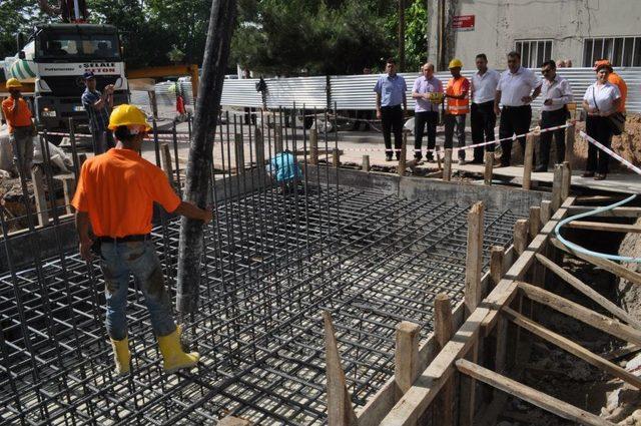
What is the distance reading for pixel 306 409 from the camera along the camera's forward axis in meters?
3.25

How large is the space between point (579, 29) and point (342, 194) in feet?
20.8

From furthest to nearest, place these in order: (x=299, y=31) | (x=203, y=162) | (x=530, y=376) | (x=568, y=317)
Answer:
1. (x=299, y=31)
2. (x=568, y=317)
3. (x=530, y=376)
4. (x=203, y=162)

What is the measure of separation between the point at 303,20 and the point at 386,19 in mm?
3314

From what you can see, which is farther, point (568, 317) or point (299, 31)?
point (299, 31)

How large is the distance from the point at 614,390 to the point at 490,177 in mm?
2879

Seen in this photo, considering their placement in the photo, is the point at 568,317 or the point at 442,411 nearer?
the point at 442,411

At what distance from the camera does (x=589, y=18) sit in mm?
10414

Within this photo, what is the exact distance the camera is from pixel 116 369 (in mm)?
3498

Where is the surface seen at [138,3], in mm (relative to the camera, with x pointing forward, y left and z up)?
(36938, 12204, 14053)

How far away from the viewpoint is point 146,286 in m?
3.15

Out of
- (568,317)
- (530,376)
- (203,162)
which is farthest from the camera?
(568,317)

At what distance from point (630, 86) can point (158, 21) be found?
33.7 metres

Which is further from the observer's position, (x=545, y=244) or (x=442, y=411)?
(x=545, y=244)

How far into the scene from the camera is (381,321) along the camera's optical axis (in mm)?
4703

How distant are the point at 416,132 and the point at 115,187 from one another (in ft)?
19.5

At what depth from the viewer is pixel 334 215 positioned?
695cm

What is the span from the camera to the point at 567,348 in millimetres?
4082

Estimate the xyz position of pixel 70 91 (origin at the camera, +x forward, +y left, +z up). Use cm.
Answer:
(1191, 541, 262)

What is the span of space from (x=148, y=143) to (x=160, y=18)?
27.0 meters

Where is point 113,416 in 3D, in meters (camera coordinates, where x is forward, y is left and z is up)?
(3.25, 1.22, -1.20)

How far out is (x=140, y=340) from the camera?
4188 millimetres

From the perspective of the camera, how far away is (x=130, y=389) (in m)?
3.48
